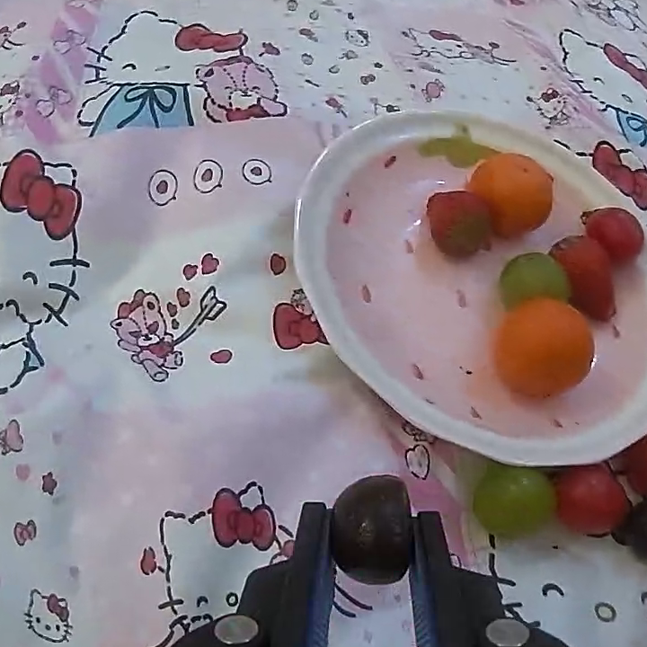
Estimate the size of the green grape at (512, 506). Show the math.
Real size ≈ 2.7 cm
Edges: (509, 537), (517, 467)
Size in pixels = √((517 - 509)² + (537 - 467)²) = 70 px
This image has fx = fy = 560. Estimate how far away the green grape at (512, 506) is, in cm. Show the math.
Depth = focal length · real size / size in pixels = 560 · 2.7 / 70 = 21.6 cm
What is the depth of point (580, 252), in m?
0.250
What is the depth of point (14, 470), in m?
0.161
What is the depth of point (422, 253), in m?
0.266
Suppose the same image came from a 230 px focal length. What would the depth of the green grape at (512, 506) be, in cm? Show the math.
Depth = focal length · real size / size in pixels = 230 · 2.7 / 70 = 8.9 cm
